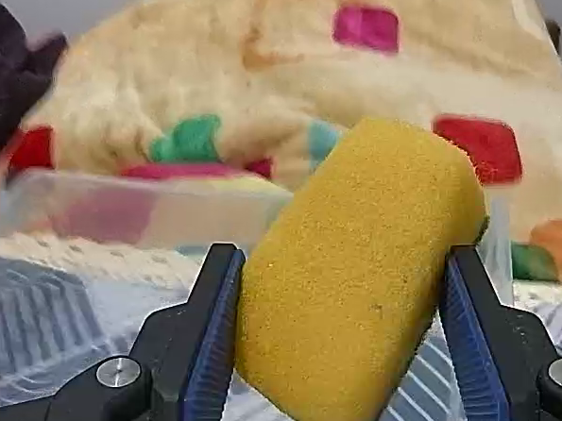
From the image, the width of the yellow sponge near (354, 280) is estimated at 3.6 centimeters.
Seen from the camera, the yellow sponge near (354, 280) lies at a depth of 10.5 centimeters.
